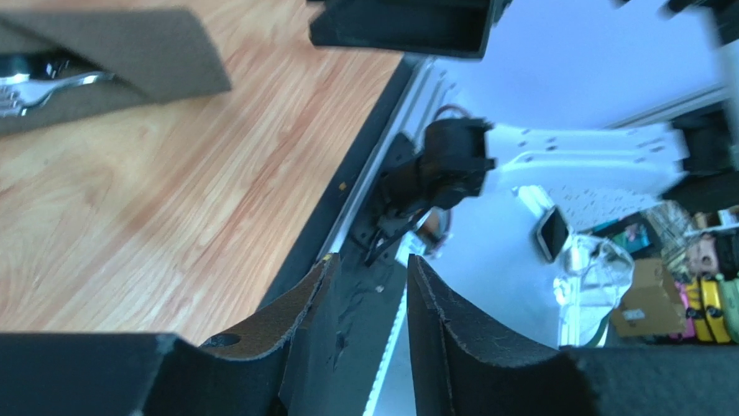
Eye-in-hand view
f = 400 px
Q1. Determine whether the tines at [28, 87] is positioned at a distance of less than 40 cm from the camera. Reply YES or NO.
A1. YES

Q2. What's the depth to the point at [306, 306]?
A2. 9.6 cm

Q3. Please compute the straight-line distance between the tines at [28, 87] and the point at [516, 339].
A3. 36.2 cm

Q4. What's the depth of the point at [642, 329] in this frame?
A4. 297.4 cm

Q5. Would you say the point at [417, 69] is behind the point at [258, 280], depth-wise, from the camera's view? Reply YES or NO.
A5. YES

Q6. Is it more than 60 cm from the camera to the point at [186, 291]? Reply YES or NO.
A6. NO

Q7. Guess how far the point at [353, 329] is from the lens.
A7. 43.3 cm

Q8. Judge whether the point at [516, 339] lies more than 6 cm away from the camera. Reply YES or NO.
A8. YES

